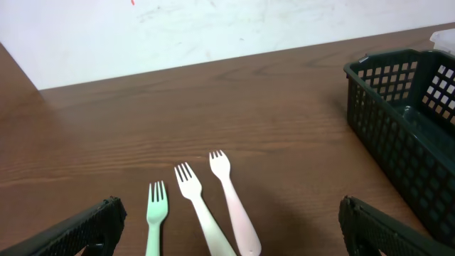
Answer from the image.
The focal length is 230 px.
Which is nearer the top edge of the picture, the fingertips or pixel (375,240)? the fingertips
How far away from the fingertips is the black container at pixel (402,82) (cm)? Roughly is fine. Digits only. 35
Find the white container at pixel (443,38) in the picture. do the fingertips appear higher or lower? lower
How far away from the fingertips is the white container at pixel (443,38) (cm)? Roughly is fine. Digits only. 43
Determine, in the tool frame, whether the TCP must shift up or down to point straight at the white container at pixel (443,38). up
